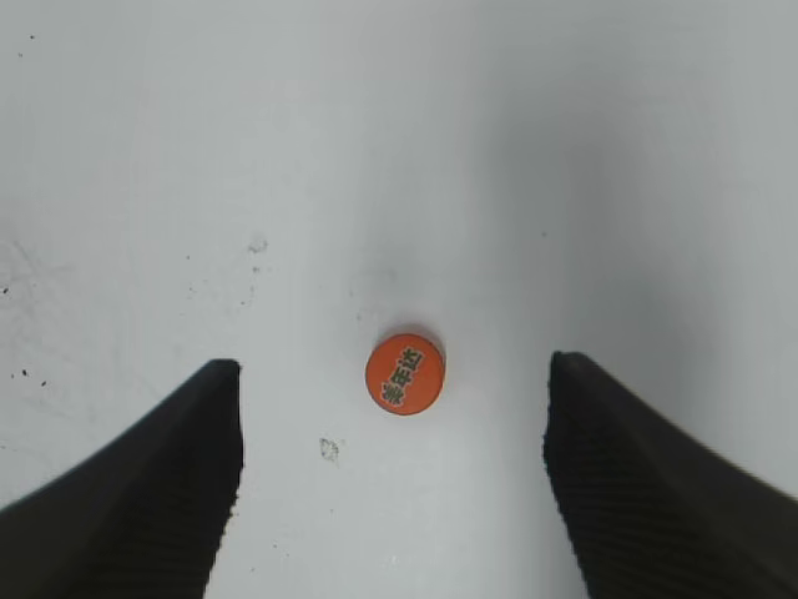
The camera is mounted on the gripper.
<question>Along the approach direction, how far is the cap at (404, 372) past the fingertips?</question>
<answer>3 in</answer>
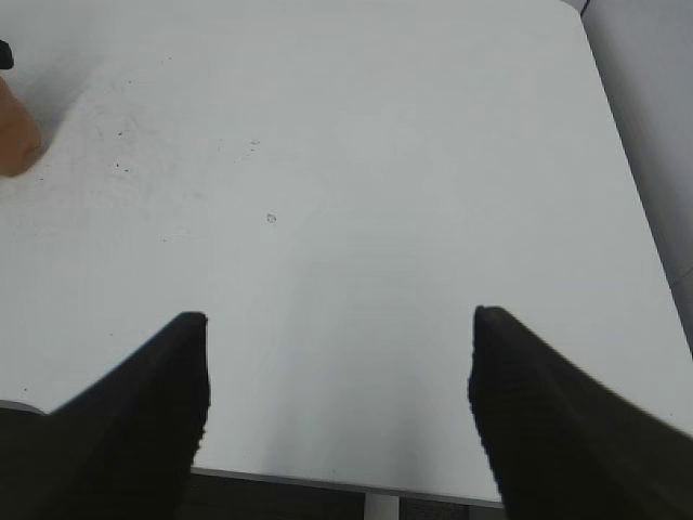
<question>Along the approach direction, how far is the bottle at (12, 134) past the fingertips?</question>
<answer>11 in</answer>
